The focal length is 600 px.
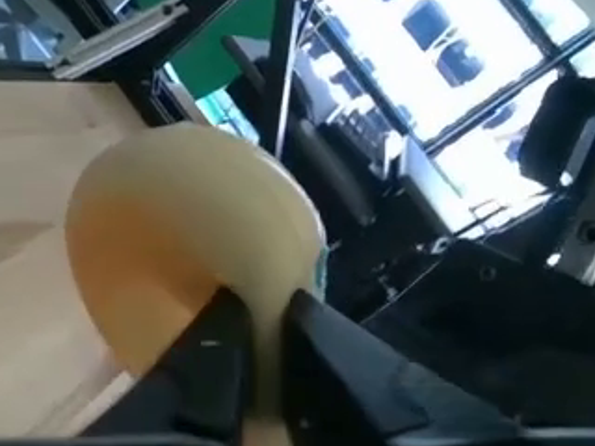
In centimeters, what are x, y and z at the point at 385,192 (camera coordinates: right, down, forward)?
(13.0, -4.7, 94.7)

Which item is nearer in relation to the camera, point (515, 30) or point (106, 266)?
point (106, 266)

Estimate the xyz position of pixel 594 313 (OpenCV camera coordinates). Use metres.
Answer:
(0.070, 0.022, 0.156)

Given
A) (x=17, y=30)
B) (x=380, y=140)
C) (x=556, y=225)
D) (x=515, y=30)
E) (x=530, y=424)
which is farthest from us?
(x=515, y=30)

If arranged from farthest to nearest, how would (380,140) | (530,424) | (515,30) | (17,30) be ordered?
(515,30) > (17,30) > (380,140) > (530,424)

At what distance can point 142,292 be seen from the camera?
11.7 centimetres

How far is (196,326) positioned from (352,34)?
335.5cm

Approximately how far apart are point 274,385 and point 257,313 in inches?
0.47

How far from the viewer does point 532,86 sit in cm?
318.8

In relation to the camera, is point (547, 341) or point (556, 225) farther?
point (556, 225)

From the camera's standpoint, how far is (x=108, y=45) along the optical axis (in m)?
0.53

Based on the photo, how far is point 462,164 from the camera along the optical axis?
3359 mm

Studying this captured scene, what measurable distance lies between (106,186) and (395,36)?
3.32 m

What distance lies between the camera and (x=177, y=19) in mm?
566

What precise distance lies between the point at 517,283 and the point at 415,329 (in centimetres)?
2.8

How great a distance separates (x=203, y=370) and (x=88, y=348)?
0.961 feet

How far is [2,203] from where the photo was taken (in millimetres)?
348

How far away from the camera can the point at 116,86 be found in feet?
1.95

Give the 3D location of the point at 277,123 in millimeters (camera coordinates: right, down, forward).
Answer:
(-21, -98, 593)

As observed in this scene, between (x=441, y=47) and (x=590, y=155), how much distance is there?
323.2 centimetres

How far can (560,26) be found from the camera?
3.08 meters

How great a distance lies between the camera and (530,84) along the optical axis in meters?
3.19

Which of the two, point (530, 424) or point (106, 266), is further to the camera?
point (530, 424)
